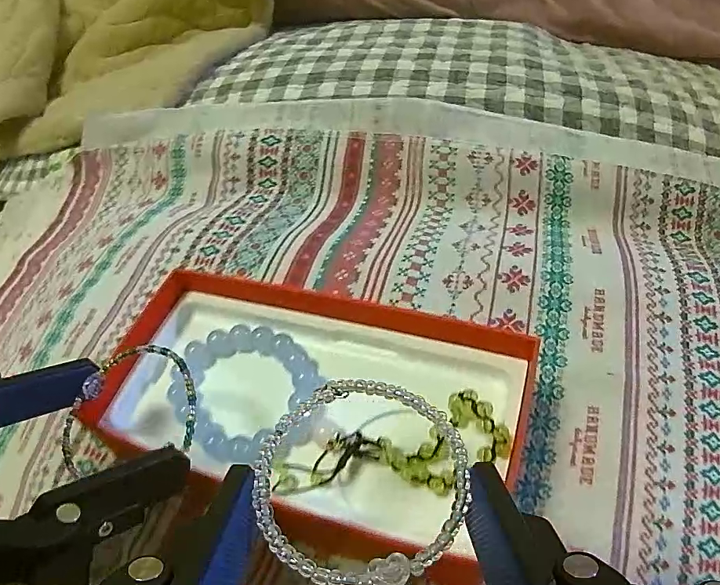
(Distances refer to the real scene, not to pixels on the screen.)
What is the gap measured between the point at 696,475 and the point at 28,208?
63.4 centimetres

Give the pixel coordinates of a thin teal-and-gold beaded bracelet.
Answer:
[70,436]

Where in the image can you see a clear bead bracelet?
(389, 572)

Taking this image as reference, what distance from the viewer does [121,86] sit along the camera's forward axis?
0.455 m

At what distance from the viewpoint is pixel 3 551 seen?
82 mm

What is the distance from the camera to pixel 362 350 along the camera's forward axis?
0.679 feet

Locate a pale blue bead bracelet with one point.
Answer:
[236,340]

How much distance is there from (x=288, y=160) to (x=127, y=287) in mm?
152

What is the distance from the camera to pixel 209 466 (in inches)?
6.75

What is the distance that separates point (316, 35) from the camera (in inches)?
18.60

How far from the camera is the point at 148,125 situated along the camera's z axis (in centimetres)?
39.9

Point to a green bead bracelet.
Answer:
[476,408]

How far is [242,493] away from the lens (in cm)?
9.9

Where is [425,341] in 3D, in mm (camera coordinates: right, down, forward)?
(27, 20, 199)

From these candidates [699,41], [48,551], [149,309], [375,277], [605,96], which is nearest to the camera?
[48,551]

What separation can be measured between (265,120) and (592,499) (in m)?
0.345

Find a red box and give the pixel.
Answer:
(361, 314)

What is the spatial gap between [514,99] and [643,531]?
308 mm

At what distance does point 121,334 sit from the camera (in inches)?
10.85

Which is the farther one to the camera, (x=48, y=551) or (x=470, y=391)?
(x=470, y=391)

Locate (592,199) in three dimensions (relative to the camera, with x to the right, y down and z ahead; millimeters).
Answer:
(156, -66, 297)

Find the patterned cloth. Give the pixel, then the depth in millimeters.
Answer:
(714, 395), 194 millimeters

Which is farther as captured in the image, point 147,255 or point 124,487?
point 147,255
